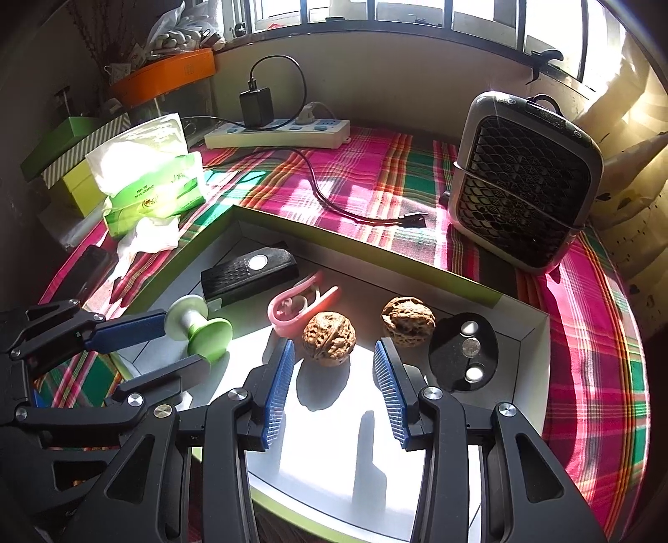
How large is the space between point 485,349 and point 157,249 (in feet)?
0.890

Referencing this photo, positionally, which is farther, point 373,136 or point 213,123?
point 213,123

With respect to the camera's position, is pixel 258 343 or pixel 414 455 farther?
pixel 258 343

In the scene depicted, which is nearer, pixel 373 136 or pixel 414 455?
pixel 414 455

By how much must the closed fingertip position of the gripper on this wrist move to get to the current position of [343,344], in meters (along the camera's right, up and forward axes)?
(0.005, 0.003, 0.000)

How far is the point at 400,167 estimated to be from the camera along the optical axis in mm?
294

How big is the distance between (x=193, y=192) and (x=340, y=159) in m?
0.186

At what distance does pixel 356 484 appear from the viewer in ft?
0.322

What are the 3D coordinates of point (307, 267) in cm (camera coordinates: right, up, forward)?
(-1.8, 0.9, 18.5)

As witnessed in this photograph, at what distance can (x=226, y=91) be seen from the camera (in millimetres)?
457

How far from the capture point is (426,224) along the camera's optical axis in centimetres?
21.5

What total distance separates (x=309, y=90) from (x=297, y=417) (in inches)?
21.70

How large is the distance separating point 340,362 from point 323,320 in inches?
0.96

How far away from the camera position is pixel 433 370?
0.130 m

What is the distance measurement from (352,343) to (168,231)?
0.674ft

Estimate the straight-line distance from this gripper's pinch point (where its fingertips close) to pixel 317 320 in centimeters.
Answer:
1.8

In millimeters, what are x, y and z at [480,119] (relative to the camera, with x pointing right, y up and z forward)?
(104, 112, 131)

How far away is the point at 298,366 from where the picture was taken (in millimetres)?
141

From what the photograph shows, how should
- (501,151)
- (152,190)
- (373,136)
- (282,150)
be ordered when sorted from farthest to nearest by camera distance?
(373,136) → (282,150) → (152,190) → (501,151)

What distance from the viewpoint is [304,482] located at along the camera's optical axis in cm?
9.9

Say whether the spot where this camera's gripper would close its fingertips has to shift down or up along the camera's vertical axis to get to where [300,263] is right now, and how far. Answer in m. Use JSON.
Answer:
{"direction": "up", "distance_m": 0.049}

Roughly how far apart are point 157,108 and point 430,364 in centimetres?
62.5

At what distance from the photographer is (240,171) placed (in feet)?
0.997

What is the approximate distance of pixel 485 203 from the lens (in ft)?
0.543

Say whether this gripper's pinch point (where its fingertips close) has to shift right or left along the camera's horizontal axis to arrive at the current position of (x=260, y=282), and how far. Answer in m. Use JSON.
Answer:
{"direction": "left", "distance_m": 0.046}

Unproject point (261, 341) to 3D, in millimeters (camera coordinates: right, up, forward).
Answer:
(-43, -37, 152)

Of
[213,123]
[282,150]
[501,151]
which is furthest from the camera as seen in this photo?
[213,123]
